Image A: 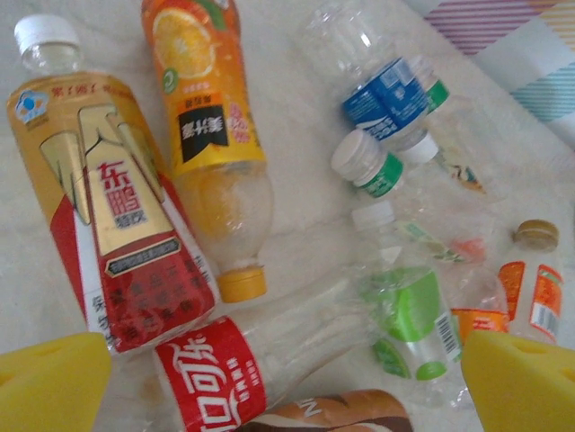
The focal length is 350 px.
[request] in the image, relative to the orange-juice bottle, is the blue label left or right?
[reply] Right.
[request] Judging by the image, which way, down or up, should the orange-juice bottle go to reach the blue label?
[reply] Up.
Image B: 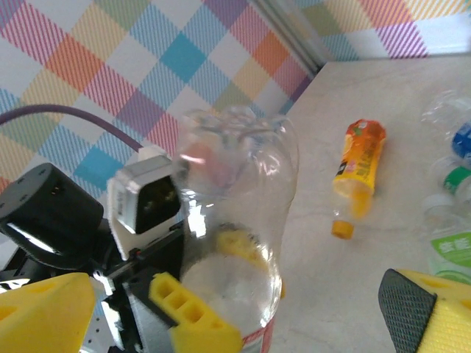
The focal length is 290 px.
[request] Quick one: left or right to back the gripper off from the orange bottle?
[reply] Left.
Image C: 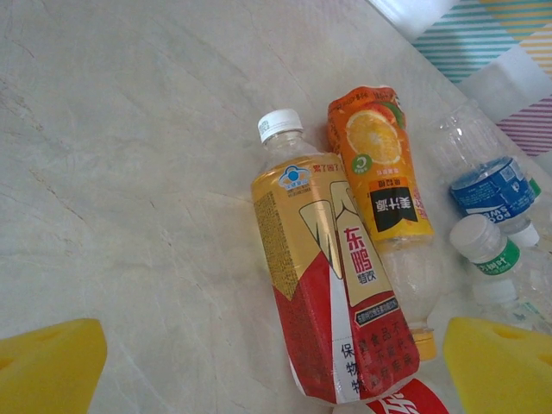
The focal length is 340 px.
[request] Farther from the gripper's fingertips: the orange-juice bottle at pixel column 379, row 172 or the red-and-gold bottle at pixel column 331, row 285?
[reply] The orange-juice bottle.
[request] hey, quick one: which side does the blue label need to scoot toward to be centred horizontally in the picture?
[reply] Left.
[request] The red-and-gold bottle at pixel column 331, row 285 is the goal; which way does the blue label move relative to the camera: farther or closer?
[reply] Closer.
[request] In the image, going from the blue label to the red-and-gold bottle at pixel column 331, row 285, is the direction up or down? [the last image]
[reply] Down.
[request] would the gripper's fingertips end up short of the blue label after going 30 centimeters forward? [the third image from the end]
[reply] No.
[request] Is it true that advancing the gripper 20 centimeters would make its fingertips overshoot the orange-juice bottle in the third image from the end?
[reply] Yes.
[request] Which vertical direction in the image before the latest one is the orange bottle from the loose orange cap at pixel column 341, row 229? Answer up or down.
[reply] Up.
